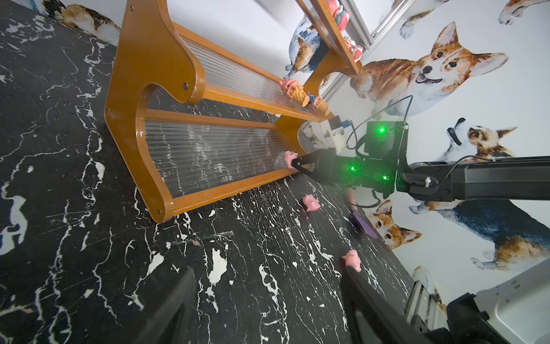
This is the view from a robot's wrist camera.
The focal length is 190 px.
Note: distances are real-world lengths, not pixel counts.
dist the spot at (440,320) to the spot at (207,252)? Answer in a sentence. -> The real-world distance between the spot at (440,320) and the spot at (207,252) is approximately 699 mm.
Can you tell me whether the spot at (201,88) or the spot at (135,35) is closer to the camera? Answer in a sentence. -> In this photo, of the spot at (201,88) and the spot at (135,35), the one closer to the camera is the spot at (201,88).
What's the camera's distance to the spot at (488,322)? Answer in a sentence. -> The spot at (488,322) is at a depth of 311 mm.
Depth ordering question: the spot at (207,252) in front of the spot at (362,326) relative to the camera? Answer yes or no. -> no
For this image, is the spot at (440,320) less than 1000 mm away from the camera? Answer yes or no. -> yes
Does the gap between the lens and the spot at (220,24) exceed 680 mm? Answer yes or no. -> no
